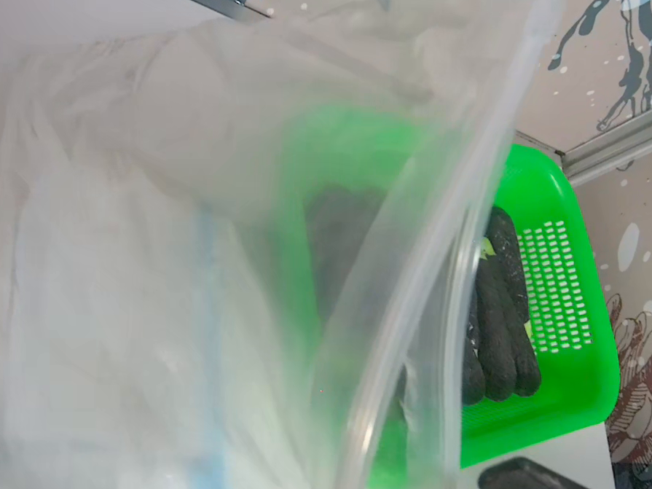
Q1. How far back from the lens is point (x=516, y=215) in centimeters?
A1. 57.6

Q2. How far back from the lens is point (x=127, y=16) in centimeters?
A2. 42.2

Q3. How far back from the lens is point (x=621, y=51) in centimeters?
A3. 60.8

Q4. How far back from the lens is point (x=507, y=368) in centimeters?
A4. 47.0

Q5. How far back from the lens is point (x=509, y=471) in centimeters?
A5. 11.7

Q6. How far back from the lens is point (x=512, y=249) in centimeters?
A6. 54.9

